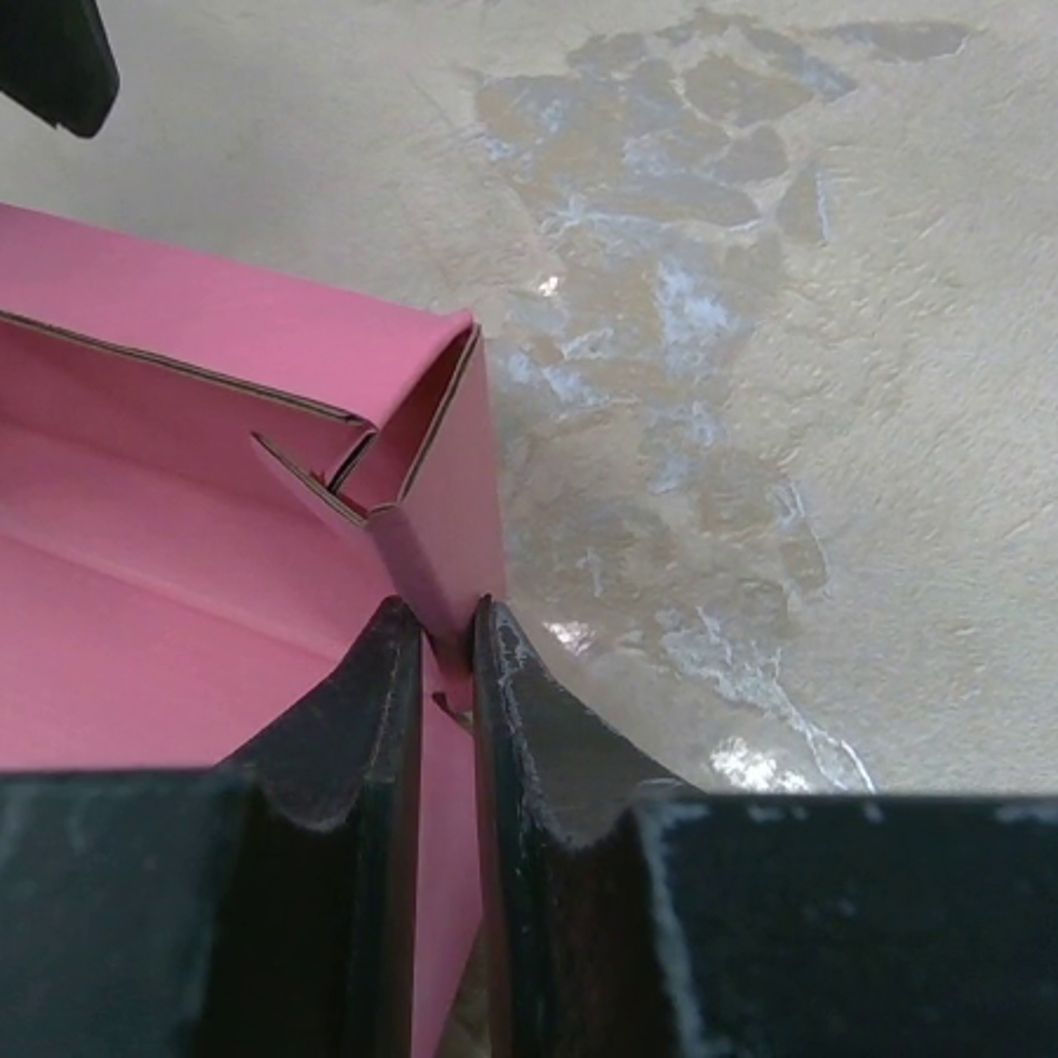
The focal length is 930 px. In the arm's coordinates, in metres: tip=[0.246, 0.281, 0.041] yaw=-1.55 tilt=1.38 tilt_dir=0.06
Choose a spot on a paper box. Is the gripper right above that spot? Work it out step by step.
Paper box: at (184, 459)
Going straight down, the gripper lands at: (447, 619)
Gap right in the picture ≈ -0.049 m
Gap up in the picture ≈ 0.034 m
Picture right, in the arm's axes = (cos(yaw), sin(yaw)) = (cos(-1.55), sin(-1.55)) = (0.021, -1.000)
Picture up, in the arm's axes = (-sin(yaw), cos(yaw)) = (1.000, 0.021)
Move = gap right · picture right + gap up · picture up = -0.049 · (0.021, -1.000) + 0.034 · (1.000, 0.021) = (0.033, 0.050) m
Target = tip + move = (0.246, 0.281) + (0.033, 0.050) = (0.279, 0.331) m
Distance to move = √(0.033² + 0.050²) = 0.060 m
Lined up (within 0.02 m)? 0.060 ≥ 0.02, so no
